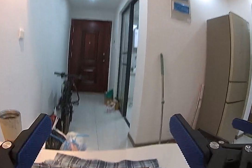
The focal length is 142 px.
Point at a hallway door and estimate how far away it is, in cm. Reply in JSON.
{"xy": [89, 55], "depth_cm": 413.6}
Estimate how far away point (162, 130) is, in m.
1.62
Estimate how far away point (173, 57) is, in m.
1.57
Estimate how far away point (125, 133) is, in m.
2.03
